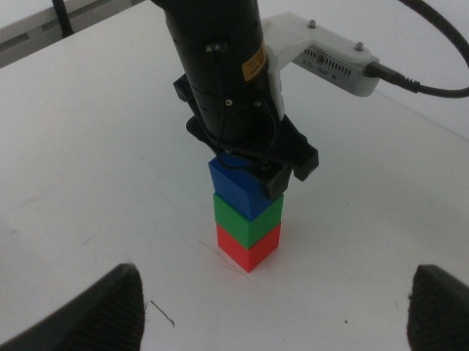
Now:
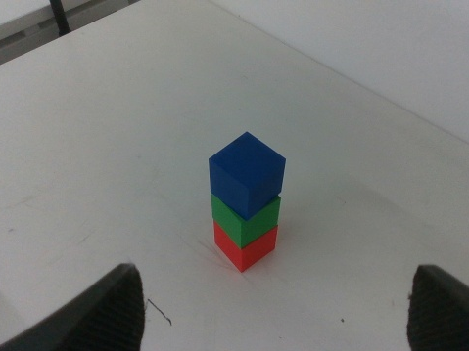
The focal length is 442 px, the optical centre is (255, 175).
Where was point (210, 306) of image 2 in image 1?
[212, 307]
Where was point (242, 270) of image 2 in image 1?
[248, 271]
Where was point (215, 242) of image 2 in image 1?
[218, 244]
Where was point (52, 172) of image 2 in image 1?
[55, 173]
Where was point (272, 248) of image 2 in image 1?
[274, 248]
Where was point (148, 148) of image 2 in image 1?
[151, 149]
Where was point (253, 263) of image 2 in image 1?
[257, 263]
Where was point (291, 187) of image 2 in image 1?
[294, 187]
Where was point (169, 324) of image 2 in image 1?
[172, 325]
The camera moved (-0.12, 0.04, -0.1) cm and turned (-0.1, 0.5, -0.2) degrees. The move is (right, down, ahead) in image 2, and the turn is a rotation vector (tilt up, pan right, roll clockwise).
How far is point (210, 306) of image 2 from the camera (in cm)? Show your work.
In image 1: (212, 307)
Lens distortion: small
Corrected for the turn = (212, 307) rotated by (0.1, -0.5, 0.2) degrees = (208, 306)
Disparity in x = 208 − 210 = -2 px, too small to triangulate
Depth ≈ 46.4 cm
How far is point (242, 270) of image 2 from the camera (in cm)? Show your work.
In image 1: (248, 271)
Lens distortion: small
Corrected for the turn = (248, 271) rotated by (0.1, -0.5, 0.2) degrees = (244, 270)
Disparity in x = 244 − 242 = 2 px, too small to triangulate
Depth ≈ 48.8 cm
